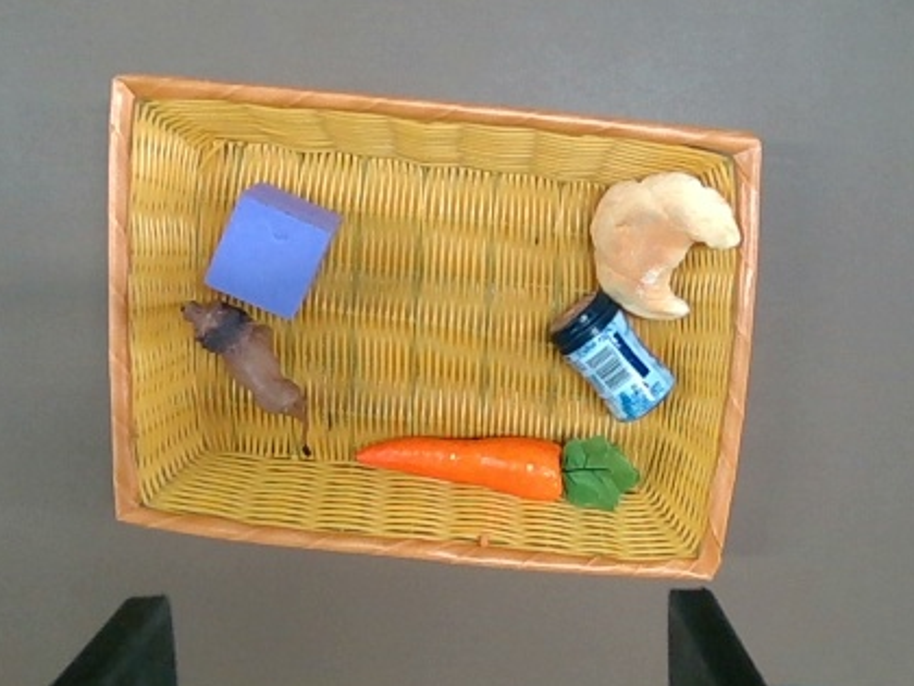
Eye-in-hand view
Query: wrist camera vertical offset from the tool axis to the purple cube
Answer in inches. No need to be exact.
Result: 2 inches up
Query: In the approach direction, what's the distance between the fingertips and the purple cube, in inches? No need to be exact.
Result: 14 inches
Query: The yellow basket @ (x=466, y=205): how do the jaws need to move on all three axes to get there, in inches? No need to be exact.
Result: 0 inches to the right, 3 inches up, 16 inches forward
